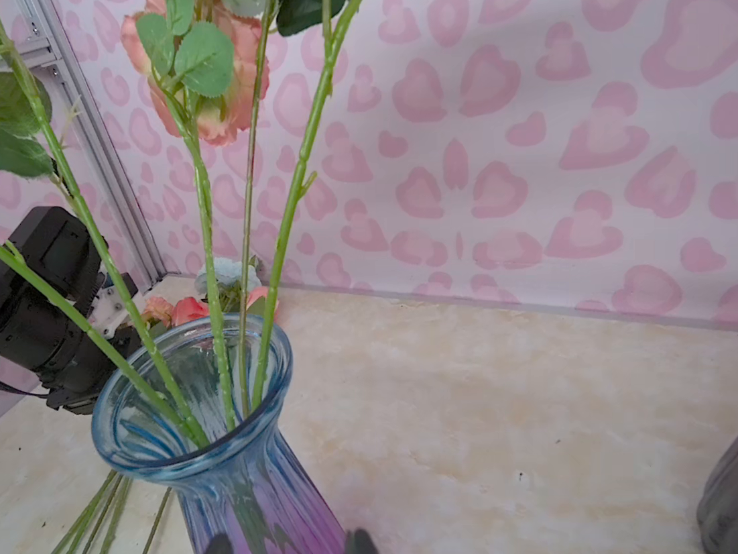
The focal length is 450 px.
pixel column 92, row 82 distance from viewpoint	688 mm
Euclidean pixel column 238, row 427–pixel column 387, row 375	336 mm
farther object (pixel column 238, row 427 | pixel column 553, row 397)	pixel column 553, row 397
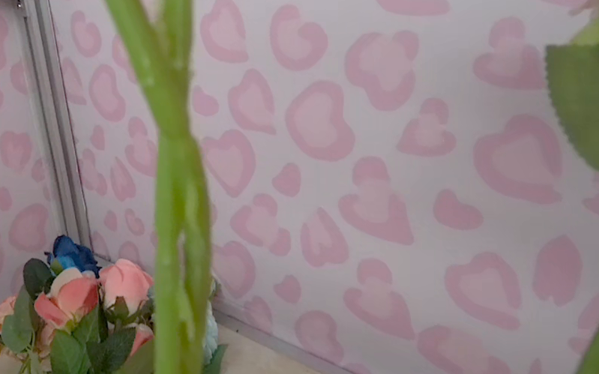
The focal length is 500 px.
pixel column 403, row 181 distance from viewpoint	481 mm
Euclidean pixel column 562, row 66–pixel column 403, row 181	315 mm
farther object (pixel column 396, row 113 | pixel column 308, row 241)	pixel column 308, row 241
